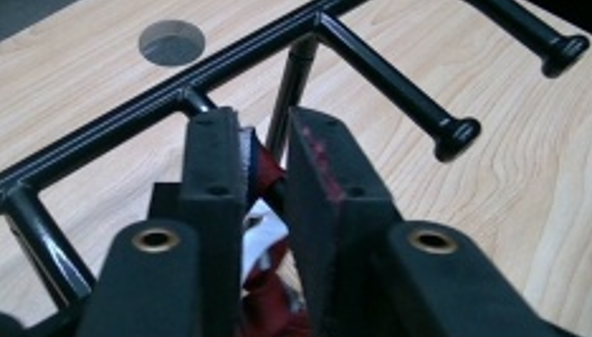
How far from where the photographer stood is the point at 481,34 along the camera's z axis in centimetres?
44.4

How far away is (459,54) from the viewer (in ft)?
1.401

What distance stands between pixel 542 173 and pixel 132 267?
14.08 inches

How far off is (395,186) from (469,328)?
29.8 cm

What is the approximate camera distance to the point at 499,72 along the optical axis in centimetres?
42.3

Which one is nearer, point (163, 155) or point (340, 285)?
point (340, 285)

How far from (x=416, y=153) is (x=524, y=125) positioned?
0.084 metres

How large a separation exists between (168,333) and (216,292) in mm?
26

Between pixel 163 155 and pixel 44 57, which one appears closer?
pixel 163 155

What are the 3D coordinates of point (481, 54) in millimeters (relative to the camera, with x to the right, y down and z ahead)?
(136, -86, 431)

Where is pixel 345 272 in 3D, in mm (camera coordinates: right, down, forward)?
(6, 14, 80)

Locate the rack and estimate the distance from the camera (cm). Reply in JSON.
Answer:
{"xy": [89, 135], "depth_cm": 11.3}

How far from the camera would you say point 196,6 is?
0.416 meters

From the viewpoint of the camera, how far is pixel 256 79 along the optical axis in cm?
38.3

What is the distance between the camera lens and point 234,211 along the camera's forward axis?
7.8 centimetres

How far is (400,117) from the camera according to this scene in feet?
1.260

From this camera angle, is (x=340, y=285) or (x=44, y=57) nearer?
(x=340, y=285)

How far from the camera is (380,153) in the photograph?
365mm
